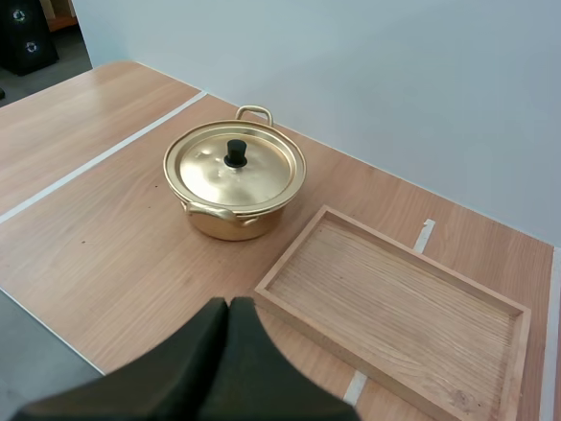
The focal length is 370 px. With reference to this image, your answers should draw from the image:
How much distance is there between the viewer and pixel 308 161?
0.58 m

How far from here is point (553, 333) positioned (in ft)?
1.36

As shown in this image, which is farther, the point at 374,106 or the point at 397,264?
the point at 374,106

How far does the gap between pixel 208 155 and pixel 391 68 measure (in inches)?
10.30

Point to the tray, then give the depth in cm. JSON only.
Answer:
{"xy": [502, 315], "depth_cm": 41.4}

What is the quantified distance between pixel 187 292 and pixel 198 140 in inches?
7.68

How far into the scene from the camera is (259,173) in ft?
1.43

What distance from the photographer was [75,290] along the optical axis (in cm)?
38.9

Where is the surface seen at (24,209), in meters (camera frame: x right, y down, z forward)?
(-0.322, -0.001, 0.456)

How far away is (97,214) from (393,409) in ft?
1.31

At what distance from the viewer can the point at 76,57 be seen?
6.897ft

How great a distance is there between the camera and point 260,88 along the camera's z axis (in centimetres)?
61.8

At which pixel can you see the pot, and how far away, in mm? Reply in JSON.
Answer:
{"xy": [235, 175], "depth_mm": 426}

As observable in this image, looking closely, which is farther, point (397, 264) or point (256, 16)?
point (256, 16)

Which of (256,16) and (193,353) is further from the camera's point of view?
(256,16)

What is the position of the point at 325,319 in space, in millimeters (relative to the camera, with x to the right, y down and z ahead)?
(47, 114, 387)

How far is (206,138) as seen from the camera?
48.3cm

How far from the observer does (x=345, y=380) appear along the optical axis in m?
0.35

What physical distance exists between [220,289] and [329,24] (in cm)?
36.7
